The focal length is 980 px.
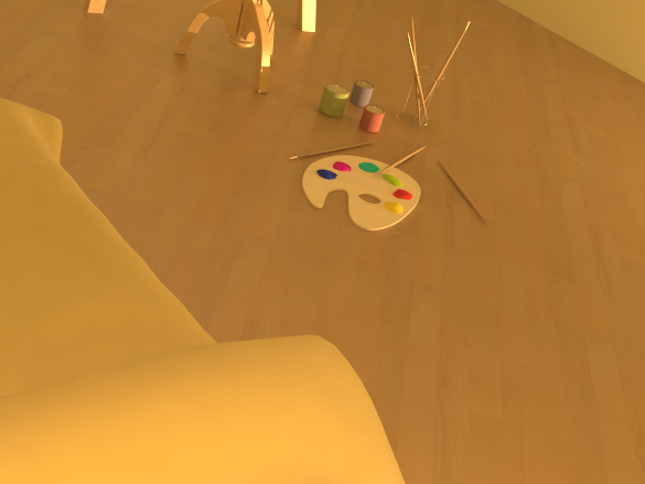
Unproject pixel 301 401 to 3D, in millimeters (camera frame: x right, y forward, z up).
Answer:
(-23, 1042, -171)

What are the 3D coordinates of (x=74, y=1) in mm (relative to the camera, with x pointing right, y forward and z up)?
(-793, 3107, 768)

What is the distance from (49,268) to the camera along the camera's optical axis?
118 centimetres

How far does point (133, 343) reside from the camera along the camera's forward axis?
111cm

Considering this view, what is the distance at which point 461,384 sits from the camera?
1.92 metres

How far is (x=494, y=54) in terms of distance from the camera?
3674 millimetres

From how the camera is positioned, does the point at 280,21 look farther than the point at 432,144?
Yes

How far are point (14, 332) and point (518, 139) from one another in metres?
2.22

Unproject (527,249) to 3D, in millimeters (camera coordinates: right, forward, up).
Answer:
(506, 2458, -20)

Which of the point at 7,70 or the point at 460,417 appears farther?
the point at 7,70

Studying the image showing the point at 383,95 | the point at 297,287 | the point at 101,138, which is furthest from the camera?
the point at 383,95

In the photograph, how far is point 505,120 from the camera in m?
3.15

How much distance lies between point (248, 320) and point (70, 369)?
89cm

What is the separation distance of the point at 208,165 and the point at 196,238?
1.12 ft

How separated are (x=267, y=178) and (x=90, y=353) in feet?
4.56

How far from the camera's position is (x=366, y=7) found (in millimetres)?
3785

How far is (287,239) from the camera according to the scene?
221 centimetres

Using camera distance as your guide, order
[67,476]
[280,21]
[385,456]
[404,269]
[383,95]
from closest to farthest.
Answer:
[67,476] → [385,456] → [404,269] → [383,95] → [280,21]

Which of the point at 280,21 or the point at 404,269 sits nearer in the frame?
the point at 404,269

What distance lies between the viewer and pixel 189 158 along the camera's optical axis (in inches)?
95.3

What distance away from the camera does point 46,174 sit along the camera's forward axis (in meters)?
1.36

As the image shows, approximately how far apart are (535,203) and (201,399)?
1.87 m

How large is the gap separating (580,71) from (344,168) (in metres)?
1.57
